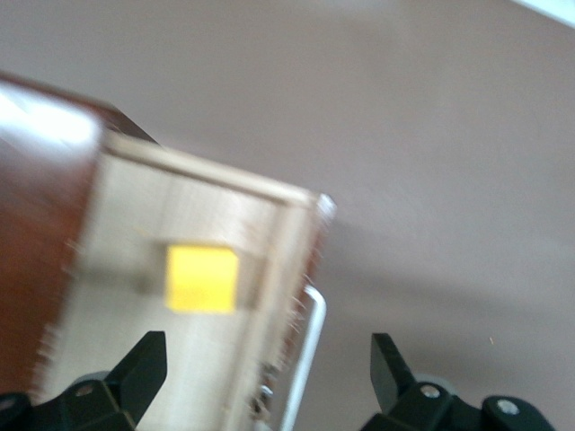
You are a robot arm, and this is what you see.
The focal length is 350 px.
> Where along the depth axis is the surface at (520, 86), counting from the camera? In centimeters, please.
Approximately 50.4 centimeters.
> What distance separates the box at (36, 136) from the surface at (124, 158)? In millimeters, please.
Approximately 78 millimeters.
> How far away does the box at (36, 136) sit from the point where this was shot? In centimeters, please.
Approximately 20.4 centimeters.
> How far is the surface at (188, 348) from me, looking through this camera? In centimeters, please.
Approximately 32.5 centimeters.
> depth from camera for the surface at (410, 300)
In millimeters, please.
Approximately 491 millimeters.
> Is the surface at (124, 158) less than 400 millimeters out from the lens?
Yes.
